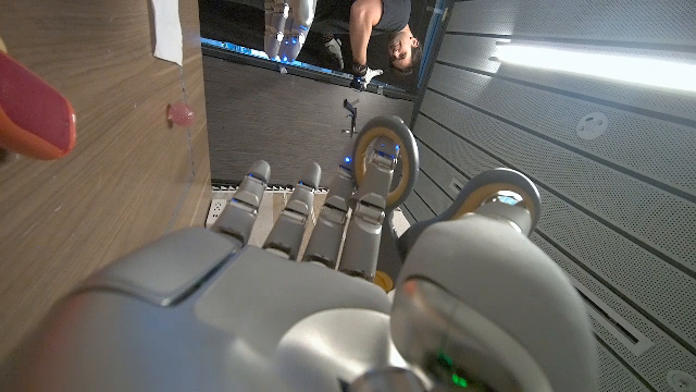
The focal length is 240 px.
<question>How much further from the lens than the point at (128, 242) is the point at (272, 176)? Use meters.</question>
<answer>about 1.69m</answer>
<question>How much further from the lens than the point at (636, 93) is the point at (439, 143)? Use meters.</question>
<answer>about 1.05m</answer>
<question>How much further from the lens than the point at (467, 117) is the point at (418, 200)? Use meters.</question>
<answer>about 0.51m</answer>
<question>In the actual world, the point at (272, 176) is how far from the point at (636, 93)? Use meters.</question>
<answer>about 2.10m</answer>
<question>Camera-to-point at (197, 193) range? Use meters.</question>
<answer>about 0.69m</answer>
